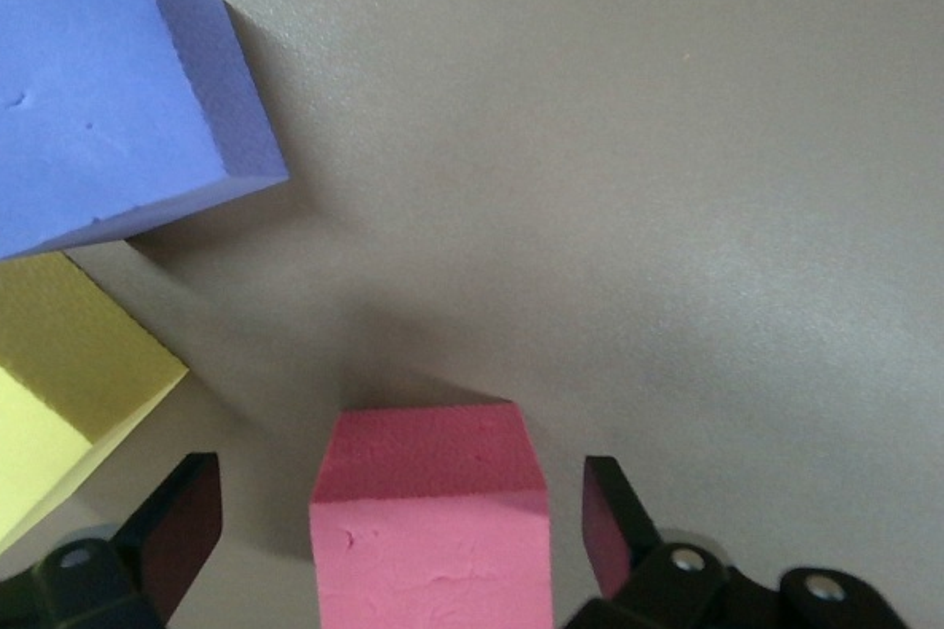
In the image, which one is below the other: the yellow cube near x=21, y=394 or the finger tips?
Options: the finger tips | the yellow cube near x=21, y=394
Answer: the finger tips
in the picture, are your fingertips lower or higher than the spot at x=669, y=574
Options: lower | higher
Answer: higher
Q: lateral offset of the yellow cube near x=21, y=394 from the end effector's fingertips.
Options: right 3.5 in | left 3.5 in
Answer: left 3.5 in
